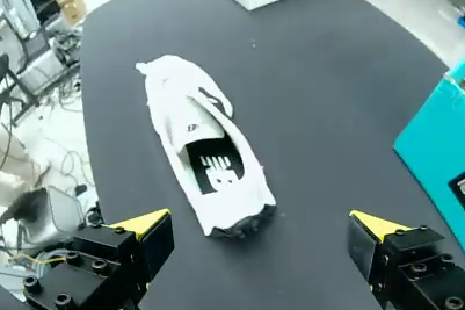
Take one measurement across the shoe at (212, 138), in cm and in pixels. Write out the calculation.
True size ≈ 8.0 cm
Edges: (169, 160), (237, 127)
Size in pixels = sqrt((237 - 169)^2 + (160 - 127)^2) = 76 px
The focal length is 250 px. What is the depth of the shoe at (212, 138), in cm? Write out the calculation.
Depth = focal length * true size / size in pixels = 250 * 8.0 / 76 = 26.3 cm
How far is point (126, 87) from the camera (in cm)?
40.0
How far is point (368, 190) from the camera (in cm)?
29.7
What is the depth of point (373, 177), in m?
0.306
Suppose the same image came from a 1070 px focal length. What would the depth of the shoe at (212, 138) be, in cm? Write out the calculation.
Depth = focal length * true size / size in pixels = 1070 * 8.0 / 76 = 112.6 cm
